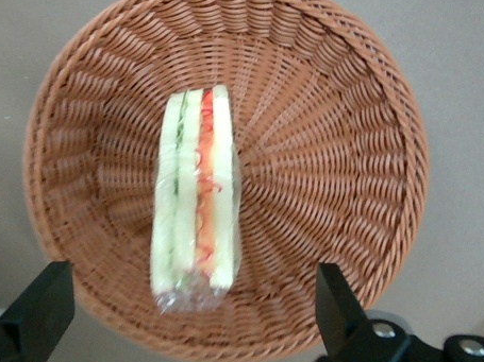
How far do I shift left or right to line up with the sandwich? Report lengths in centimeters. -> 0.8 left
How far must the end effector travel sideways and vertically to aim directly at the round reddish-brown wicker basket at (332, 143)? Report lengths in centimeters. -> 9.6 right, 1.9 up
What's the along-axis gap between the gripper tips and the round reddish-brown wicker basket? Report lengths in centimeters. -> 17.2
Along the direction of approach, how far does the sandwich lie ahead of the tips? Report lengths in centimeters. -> 9.2
